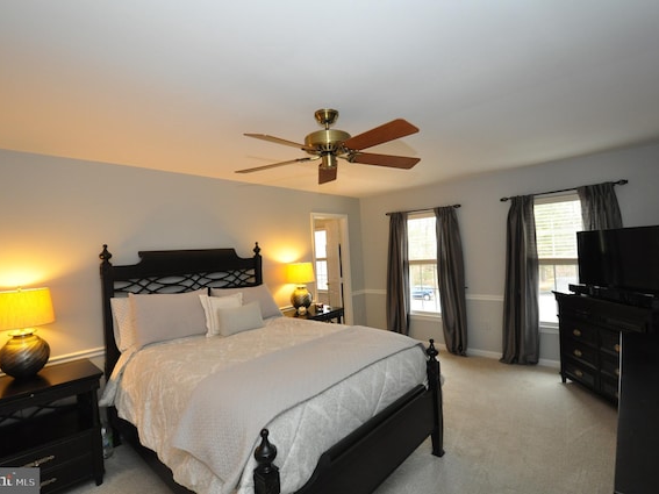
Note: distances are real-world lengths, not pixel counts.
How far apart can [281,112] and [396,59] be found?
2.66 ft

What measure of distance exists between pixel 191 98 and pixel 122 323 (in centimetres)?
203

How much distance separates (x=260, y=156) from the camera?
3099mm

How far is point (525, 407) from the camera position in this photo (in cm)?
311

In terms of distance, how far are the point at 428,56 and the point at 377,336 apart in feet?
6.20

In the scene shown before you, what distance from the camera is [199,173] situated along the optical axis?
12.1ft

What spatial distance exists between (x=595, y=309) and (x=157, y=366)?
375cm

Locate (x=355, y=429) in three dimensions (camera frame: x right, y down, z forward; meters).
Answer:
(0.14, 1.02, 1.91)

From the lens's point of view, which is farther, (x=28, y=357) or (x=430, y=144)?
(x=430, y=144)

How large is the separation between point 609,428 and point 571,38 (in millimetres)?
2872

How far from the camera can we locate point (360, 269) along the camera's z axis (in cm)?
583

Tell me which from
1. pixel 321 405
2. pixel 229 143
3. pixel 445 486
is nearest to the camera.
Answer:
pixel 321 405

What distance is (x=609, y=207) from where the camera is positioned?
357cm

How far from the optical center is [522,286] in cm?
409

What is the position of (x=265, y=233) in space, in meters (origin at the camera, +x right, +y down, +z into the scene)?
(-0.82, -0.18, 4.38)

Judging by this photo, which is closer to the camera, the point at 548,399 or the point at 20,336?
the point at 20,336

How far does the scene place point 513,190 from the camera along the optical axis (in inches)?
168

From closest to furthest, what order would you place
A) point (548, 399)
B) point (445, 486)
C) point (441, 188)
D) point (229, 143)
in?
point (445, 486) → point (229, 143) → point (548, 399) → point (441, 188)

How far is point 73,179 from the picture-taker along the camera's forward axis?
2.95 m

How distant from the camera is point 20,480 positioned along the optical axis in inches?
82.7

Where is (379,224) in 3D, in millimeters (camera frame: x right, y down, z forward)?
(825, -367, 5621)

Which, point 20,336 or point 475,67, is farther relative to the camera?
point 20,336

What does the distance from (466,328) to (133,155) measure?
4.41m
